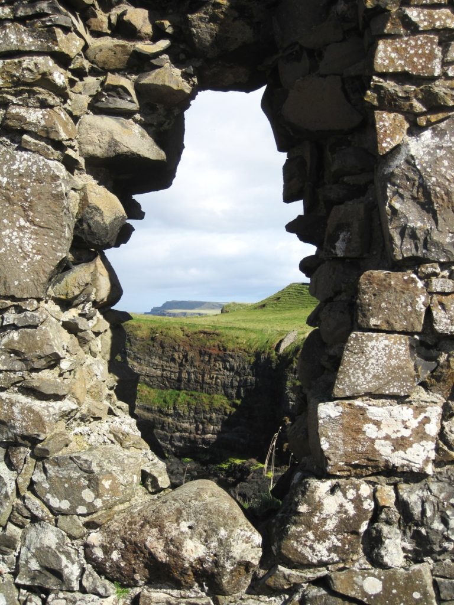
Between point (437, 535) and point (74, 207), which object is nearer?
point (437, 535)

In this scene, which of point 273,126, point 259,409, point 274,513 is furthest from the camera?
point 259,409

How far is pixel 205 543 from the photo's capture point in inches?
110

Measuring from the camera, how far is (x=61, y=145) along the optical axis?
10.4ft

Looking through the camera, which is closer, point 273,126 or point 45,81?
point 45,81

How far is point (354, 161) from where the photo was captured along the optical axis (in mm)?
3240

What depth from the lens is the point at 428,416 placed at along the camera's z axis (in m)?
2.73

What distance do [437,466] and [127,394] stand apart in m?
2.28

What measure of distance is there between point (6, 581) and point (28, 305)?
1476 millimetres

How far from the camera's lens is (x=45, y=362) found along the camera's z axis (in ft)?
9.90

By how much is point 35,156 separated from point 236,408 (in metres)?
10.0

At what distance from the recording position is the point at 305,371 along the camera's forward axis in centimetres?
351

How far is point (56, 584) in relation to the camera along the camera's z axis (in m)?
2.92

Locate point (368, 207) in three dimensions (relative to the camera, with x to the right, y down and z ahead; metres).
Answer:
(0.78, -0.52, 3.09)

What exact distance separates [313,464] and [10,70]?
2.67 meters

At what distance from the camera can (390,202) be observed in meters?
2.83

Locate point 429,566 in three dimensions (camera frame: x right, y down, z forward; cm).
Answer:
(98, 128, 271)

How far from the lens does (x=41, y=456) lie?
3012 millimetres

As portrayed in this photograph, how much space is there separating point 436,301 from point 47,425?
209 centimetres

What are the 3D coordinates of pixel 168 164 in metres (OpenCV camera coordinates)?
(-0.41, -0.97, 3.95)

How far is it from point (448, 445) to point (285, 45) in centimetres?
257

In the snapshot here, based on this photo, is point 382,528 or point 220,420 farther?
point 220,420

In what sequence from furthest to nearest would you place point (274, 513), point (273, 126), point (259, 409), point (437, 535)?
point (259, 409), point (273, 126), point (274, 513), point (437, 535)
